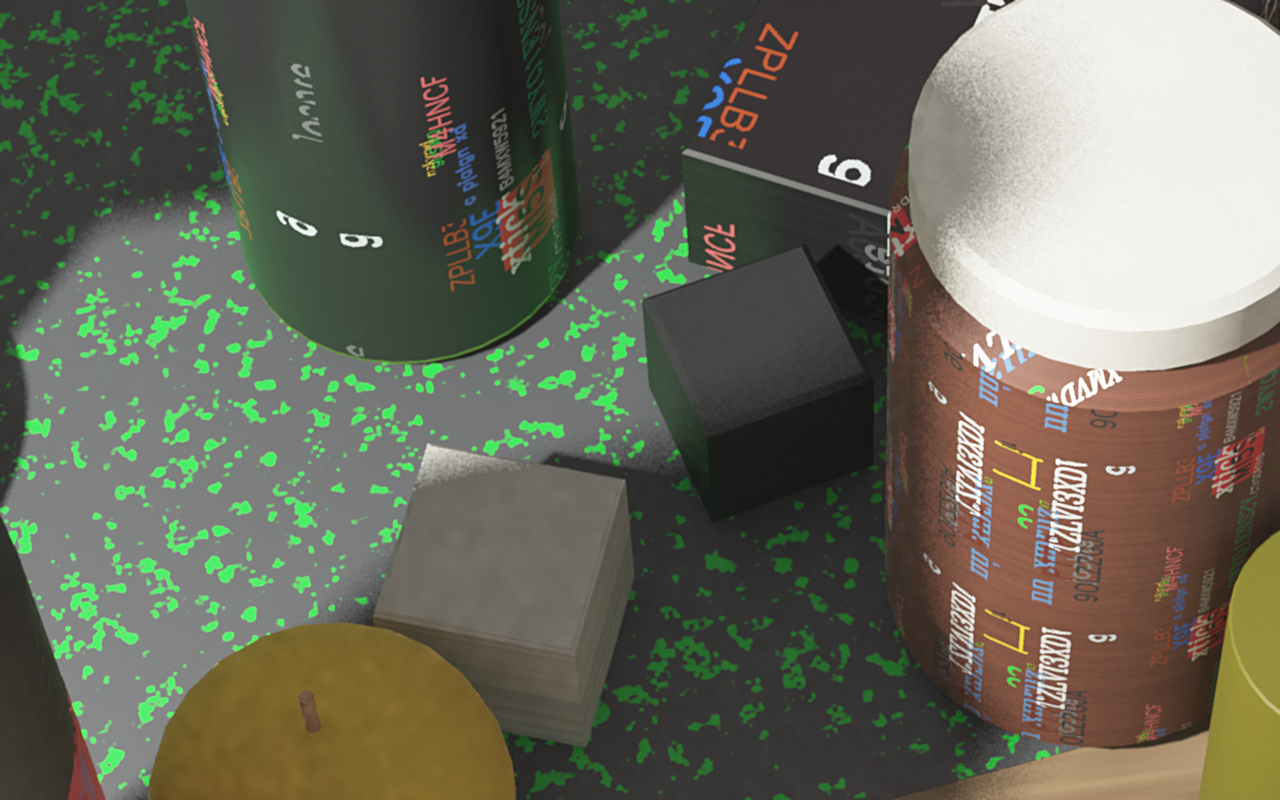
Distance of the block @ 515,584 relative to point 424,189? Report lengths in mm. I'd say 74 mm.
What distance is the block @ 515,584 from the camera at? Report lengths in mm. 687 mm.
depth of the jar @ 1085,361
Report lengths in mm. Roughly 600 mm.
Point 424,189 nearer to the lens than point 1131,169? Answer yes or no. No
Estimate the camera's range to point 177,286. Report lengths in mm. 768 mm, roughly.
